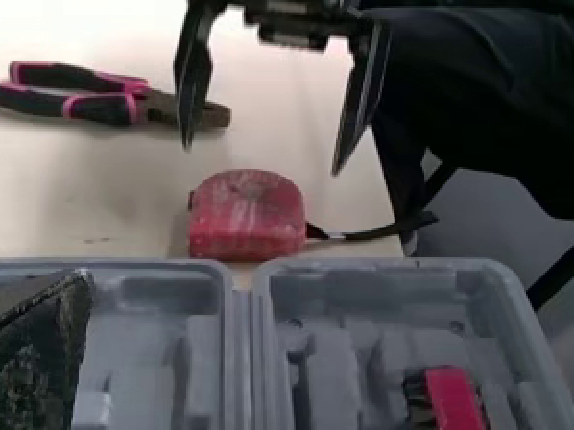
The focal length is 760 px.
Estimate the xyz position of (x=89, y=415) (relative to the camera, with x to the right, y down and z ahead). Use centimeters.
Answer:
(-7.1, 7.2, 27.0)

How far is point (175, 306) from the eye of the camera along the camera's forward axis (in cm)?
31.4

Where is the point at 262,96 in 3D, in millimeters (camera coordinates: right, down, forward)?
(-15, -74, 474)

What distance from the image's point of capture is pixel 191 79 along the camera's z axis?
0.371m

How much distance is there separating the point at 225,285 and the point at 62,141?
17.1 cm

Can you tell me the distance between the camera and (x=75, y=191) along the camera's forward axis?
1.284 ft

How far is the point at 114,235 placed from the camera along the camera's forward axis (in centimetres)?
36.5

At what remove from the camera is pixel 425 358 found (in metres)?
0.292

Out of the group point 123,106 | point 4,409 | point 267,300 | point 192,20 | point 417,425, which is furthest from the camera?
point 123,106

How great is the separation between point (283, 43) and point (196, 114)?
5.6 centimetres

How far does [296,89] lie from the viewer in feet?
1.581

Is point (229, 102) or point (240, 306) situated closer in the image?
point (240, 306)

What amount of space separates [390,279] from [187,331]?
8.9 cm

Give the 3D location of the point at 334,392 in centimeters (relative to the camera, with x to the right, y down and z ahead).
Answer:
(1.8, 6.5, 27.6)

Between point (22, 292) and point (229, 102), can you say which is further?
point (229, 102)

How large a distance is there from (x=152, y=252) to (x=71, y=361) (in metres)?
0.262

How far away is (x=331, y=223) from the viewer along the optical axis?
37.9 cm

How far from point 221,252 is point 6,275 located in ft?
0.315

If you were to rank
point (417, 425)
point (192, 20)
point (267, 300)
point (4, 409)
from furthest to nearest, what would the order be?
point (192, 20)
point (267, 300)
point (417, 425)
point (4, 409)

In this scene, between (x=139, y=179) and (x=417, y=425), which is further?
(x=139, y=179)

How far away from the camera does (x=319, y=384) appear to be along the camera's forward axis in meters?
0.277

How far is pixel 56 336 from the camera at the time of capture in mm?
89

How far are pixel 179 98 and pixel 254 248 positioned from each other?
0.085m
